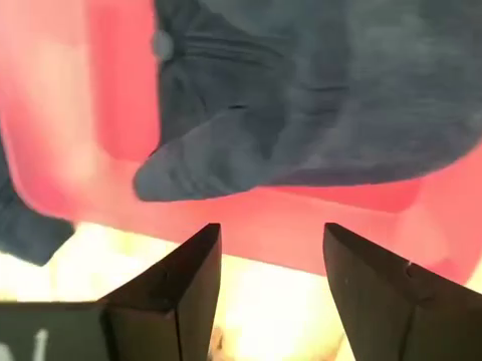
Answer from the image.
Would a move to the left bring the gripper in line with the pink bin located at (71, 60)? Reply YES or NO. -> YES
What's the forward offset of the pink bin located at (71, 60) from the fingertips along the tool axis? -> About 13.7 cm
wrist cam: the pink bin located at (71, 60) above or below the jaws' center line, how far -> Up: 5.9 cm
